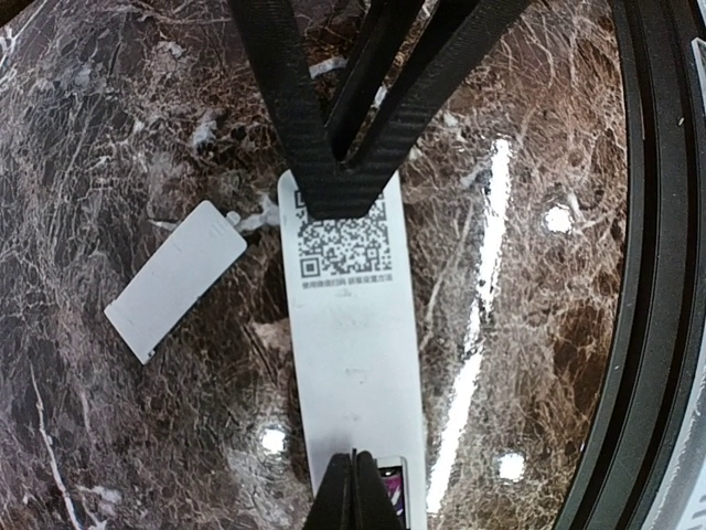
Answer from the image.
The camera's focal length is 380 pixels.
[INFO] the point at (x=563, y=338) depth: 12.1 centimetres
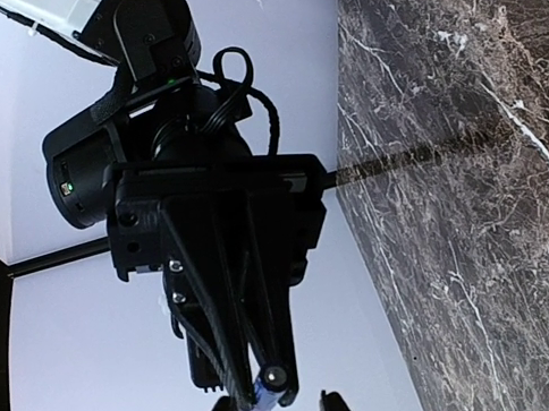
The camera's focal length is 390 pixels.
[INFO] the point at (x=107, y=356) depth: 79.8 centimetres
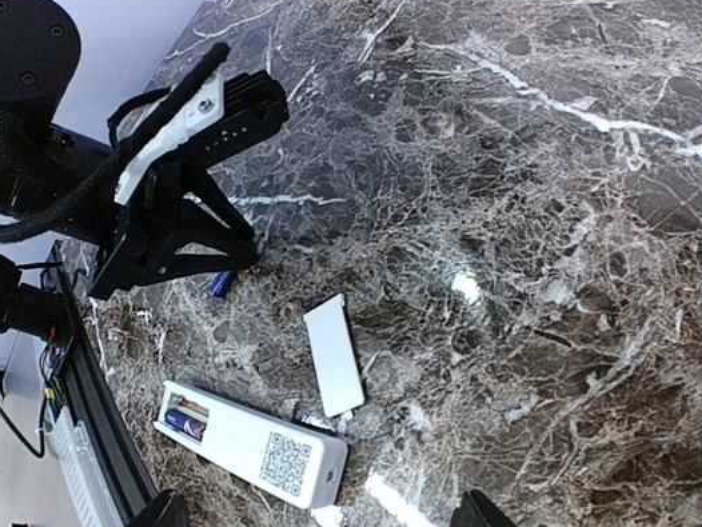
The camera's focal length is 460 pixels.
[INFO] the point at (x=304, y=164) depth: 30.5 centimetres
